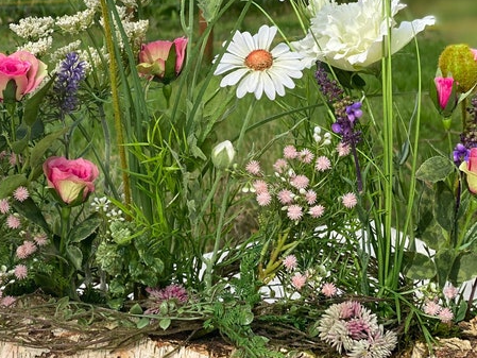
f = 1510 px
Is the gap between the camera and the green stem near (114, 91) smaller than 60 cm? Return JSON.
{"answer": false}
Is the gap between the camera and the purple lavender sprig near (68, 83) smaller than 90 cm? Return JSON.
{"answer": false}
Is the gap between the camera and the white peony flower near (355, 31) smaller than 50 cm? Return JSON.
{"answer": false}
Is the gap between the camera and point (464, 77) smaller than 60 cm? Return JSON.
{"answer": false}
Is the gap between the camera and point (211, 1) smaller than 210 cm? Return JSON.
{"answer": true}
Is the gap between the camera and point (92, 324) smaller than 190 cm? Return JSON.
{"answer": true}
